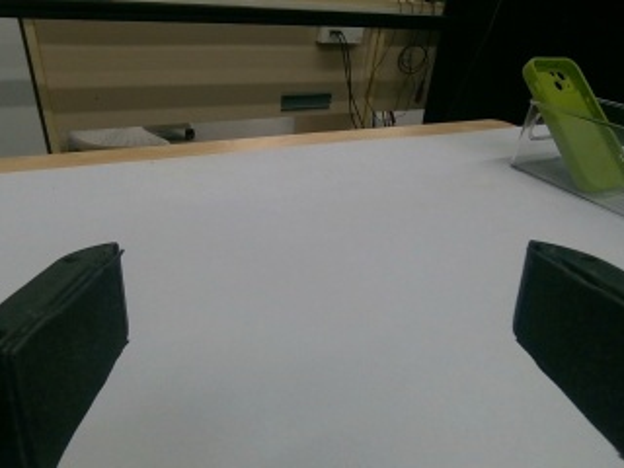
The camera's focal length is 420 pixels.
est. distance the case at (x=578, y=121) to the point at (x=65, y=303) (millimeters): 476
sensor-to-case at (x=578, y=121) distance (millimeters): 424
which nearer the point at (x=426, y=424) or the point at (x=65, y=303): point at (x=65, y=303)
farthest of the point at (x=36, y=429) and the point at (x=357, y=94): point at (x=357, y=94)
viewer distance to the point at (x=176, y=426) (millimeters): 174
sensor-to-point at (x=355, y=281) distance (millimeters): 275
